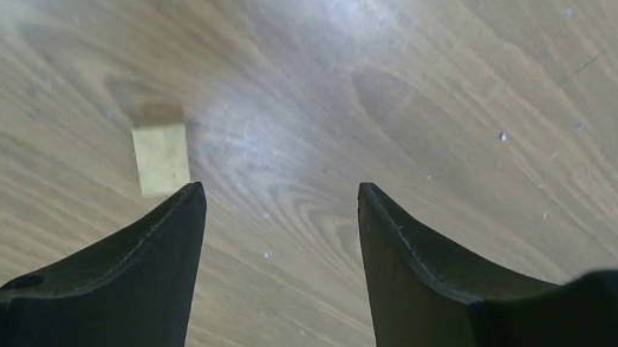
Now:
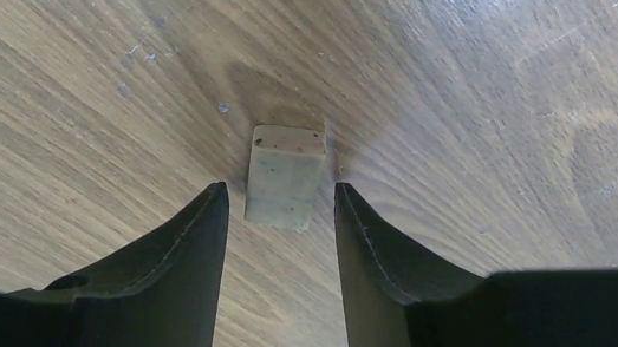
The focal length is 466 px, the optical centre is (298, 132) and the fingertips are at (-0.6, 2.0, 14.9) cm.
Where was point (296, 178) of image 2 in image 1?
[168, 147]
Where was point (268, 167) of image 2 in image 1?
[147, 145]
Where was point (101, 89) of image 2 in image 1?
[14, 117]
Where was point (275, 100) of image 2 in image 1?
[144, 98]
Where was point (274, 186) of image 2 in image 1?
[155, 160]
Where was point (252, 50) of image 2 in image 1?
[118, 64]
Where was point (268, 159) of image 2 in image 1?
[146, 139]
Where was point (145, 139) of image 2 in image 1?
[54, 151]
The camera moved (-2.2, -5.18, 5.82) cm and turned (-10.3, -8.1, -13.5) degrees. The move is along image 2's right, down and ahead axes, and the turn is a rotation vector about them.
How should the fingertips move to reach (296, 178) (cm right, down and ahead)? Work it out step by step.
Same point in image 1: (168, 147)
Lens distortion: small
Corrected for the turn = (168, 147) rotated by (10.3, 8.1, 13.5) degrees = (245, 41)
Disparity in y = 41 − 178 = -137 px
Pixels from centre = 41 − 132 = -91 px
Depth = (focal length × move down − pixels from centre × move ahead) / disparity = (466 × (-5.18) − (-91) × 5.82) / (-137) = (-2413.88 − (-529.62)) / (-137) = -1884.26 / (-137) = 13.8 cm
Right of the camera = (x − centre x) × depth / focal length = (296 − 298) × 13.8 / 466 = -0.1 cm
Down from the camera = (y − centre y) × depth / focal length = (178 − 132) × 13.8 / 466 = 1.4 cm
From the fingertips = (right, down, depth) − fingertips = (-0.1, 1.4, 13.8) − (-0.6, 2.0, 14.9) = (0.5, -0.6, -1.1) cm
Between the fingers? maybe
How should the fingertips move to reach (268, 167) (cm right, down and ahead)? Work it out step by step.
Same point in image 1: (147, 145)
Lens distortion: small
Corrected for the turn = (147, 145) rotated by (10.3, 8.1, 13.5) degrees = (226, 35)
Disparity in y = 35 − 167 = -132 px
Pixels from centre = 35 − 132 = -97 px
Depth = (focal length × move down − pixels from centre × move ahead) / disparity = (466 × (-5.18) − (-97) × 5.82) / (-132) = (-2413.88 − (-564.54)) / (-132) = -1849.34 / (-132) = 14.0 cm
Right of the camera = (x − centre x) × depth / focal length = (268 − 298) × 14.0 / 466 = -0.9 cm
Down from the camera = (y − centre y) × depth / focal length = (167 − 132) × 14.0 / 466 = 1.1 cm
From the fingertips = (right, down, depth) − fingertips = (-0.9, 1.1, 14.0) − (-0.6, 2.0, 14.9) = (-0.3, -0.9, -0.9) cm
Between the fingers? maybe
